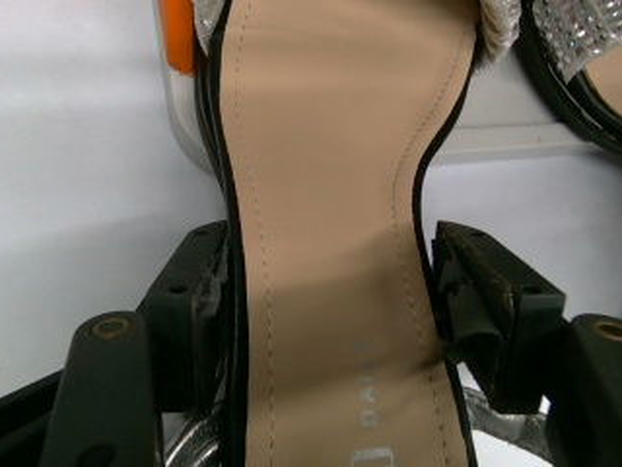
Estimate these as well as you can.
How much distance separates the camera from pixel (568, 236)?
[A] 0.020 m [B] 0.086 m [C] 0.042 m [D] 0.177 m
D
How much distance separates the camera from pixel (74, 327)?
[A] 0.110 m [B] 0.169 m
A
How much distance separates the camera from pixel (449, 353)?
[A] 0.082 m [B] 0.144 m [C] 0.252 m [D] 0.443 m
A
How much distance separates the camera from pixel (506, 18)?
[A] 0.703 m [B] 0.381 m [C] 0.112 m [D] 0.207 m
C
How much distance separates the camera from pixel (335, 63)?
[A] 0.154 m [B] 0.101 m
B
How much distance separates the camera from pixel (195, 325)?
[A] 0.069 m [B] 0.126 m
A
